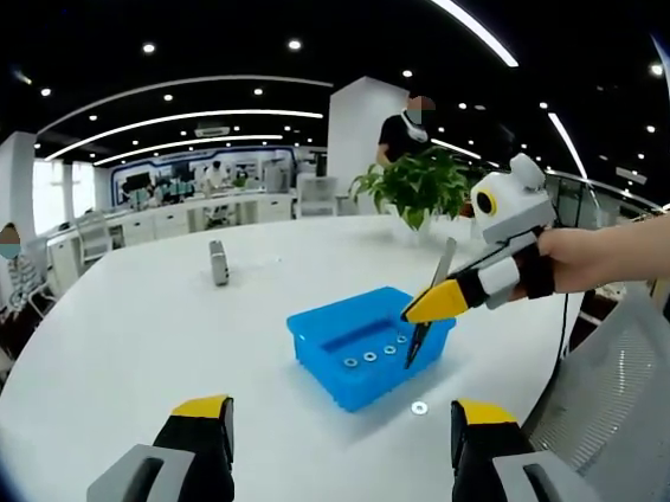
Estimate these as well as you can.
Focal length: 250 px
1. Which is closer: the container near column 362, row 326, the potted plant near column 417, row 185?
Closer: the container
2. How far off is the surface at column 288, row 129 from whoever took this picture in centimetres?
Roughly 476 cm from the viewpoint.
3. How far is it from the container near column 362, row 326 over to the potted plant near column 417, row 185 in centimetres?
Roughly 48 cm in a straight line.
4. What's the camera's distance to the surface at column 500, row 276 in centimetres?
The camera is 16 cm from the surface at column 500, row 276.
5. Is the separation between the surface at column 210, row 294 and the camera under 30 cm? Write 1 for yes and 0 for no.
0
